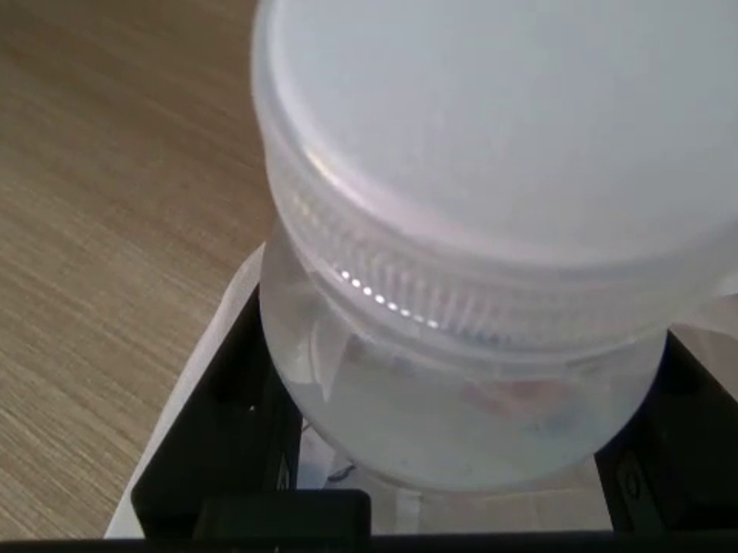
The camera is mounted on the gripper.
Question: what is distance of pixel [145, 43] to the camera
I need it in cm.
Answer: 28.2 centimeters

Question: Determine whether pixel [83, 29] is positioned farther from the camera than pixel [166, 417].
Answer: yep

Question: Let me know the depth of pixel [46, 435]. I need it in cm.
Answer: 19.4 centimeters

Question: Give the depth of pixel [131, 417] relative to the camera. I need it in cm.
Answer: 19.6 centimeters

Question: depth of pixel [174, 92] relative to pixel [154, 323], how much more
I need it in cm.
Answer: 5.3 centimeters

